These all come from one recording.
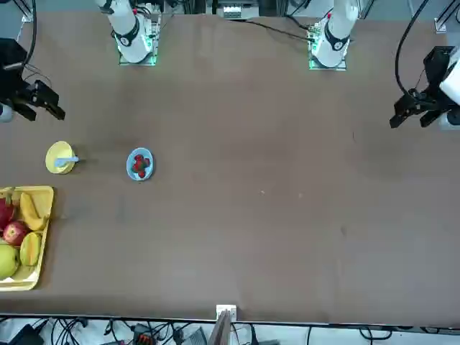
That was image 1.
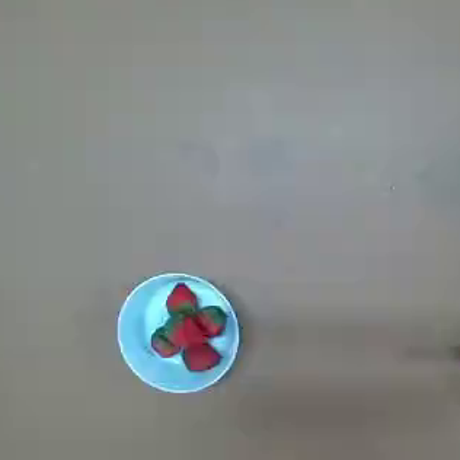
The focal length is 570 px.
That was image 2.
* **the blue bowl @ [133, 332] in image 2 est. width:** 12.1 centimetres
